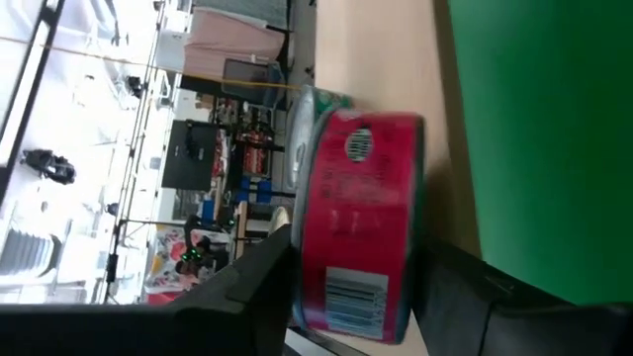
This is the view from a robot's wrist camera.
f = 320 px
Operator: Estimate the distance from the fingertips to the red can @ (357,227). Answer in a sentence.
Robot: The distance from the fingertips to the red can @ (357,227) is 2.8 centimetres.
